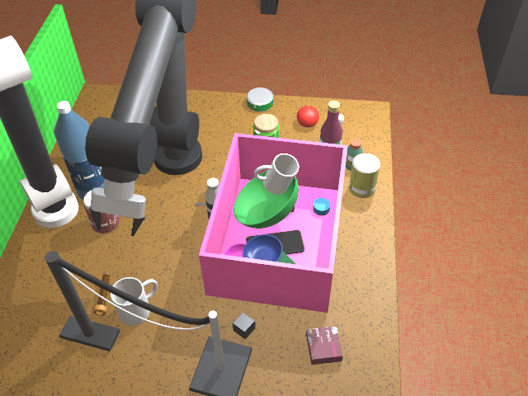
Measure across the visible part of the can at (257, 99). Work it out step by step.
Actual size ≈ 8.1 cm
Endpoints: (247, 99), (272, 99)
Size in the image = 272 - 247 = 25 px
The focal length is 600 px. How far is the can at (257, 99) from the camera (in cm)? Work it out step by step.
Distance = focal length · actual size / size in the image = 600 · 8.1 / 25 = 194.4 cm
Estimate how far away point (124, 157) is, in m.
1.248
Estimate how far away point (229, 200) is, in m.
1.577
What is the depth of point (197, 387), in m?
1.296
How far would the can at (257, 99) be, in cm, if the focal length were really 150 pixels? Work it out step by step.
Distance = focal length · actual size / size in the image = 150 · 8.1 / 25 = 48.6 cm
